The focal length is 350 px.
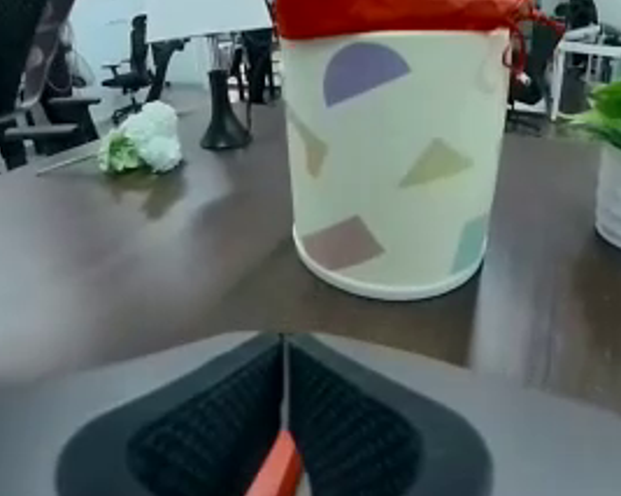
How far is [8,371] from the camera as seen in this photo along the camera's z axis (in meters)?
0.209

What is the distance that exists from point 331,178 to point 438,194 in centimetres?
7.2

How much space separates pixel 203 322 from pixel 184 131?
56.0 cm

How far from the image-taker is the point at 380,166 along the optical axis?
21.2 centimetres

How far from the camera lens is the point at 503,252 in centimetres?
30.9

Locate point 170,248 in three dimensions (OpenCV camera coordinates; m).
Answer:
(-0.141, 0.003, 0.343)

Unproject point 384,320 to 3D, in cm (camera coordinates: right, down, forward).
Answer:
(5.4, 5.3, 25.8)

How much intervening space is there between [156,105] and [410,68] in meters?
0.461

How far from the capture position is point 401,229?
0.773 ft

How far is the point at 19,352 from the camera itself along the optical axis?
22.4 centimetres

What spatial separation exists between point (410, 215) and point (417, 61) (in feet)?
0.324

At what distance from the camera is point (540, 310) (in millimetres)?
249

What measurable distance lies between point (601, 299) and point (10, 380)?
446 mm

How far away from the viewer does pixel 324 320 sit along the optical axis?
0.261 meters

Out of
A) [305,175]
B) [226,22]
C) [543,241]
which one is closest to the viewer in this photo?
[305,175]

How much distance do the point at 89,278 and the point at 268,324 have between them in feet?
0.596

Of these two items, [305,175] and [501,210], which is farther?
[501,210]

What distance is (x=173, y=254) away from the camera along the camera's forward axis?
0.333 meters

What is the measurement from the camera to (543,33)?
2.035 m

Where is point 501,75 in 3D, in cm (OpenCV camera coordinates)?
(12.3, -10.3, 18.8)

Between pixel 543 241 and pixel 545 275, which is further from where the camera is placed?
pixel 543 241

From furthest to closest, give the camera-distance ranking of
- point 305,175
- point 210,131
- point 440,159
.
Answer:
point 210,131 → point 305,175 → point 440,159
